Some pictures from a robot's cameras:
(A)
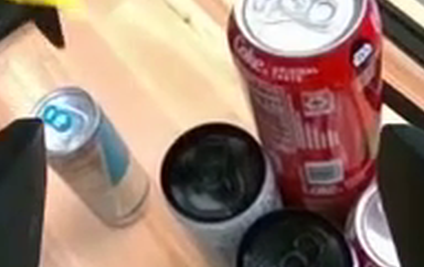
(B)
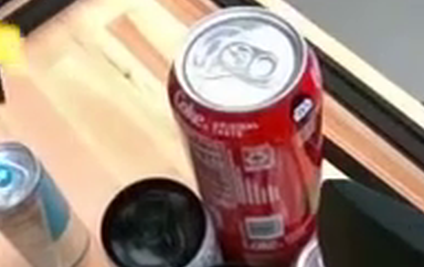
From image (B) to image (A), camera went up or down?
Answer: down
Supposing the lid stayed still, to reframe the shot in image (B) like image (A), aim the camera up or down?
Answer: down
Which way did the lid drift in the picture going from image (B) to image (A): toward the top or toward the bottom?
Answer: toward the top
